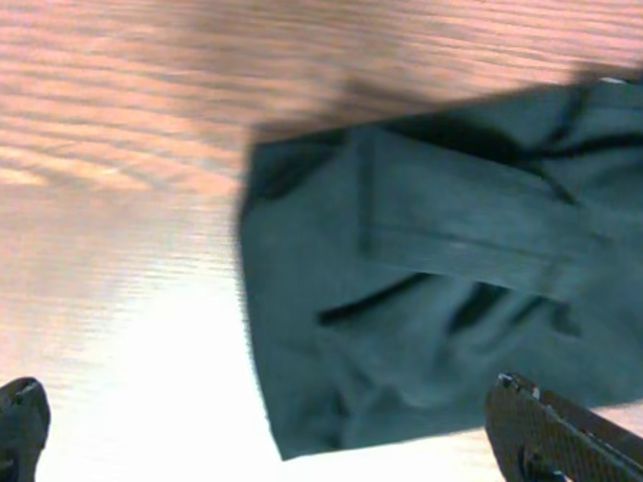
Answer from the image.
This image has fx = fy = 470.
Lateral offset, tool tip to the black garment seen at 481,241? No need to be exact.
124 millimetres right
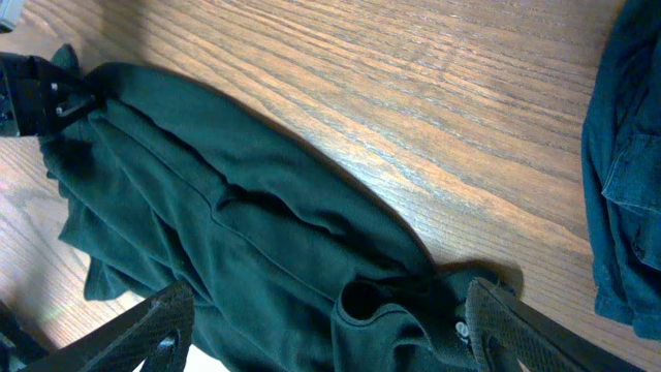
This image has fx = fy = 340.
Lateral offset, tool tip to the soft black garment seen at 623,122? No need to be exact.
176 millimetres right
